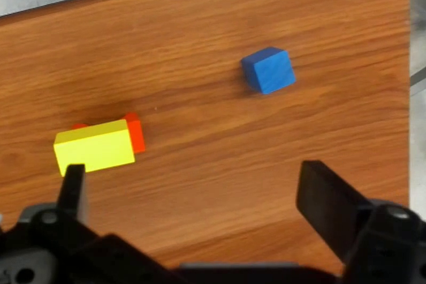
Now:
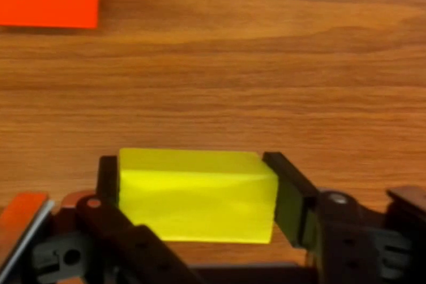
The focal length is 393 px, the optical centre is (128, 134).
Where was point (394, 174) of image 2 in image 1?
[358, 182]
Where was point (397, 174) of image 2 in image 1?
[356, 183]
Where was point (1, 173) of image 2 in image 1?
hidden
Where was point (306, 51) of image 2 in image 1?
[270, 125]
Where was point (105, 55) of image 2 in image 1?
[150, 158]
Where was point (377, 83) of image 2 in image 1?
[320, 132]
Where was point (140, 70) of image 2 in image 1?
[172, 161]
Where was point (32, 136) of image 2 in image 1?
[115, 215]
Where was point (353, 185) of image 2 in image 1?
hidden
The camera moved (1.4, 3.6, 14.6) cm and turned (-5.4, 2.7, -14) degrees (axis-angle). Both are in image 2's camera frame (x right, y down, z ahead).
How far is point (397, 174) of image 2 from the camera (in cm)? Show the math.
Match in image 1: (356, 183)
Lens distortion: small
Corrected for the turn = (356, 183) rotated by (5.4, -2.7, 14) degrees = (316, 195)
Shift in x = 316 - 397 = -81 px
Pixels from centre = 316 - 128 = 188 px
Depth = (focal length × move right - pixels from centre × move ahead) / shift = (393 × 1.4 - 188 × 14.6) / (-81) = (550.2 - 2744.8) / (-81) = -2194.6 / (-81) = 27.1 cm
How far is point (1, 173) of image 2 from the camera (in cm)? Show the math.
Match in image 1: hidden, so can't triangulate
Estimated depth ≈ 26.1 cm
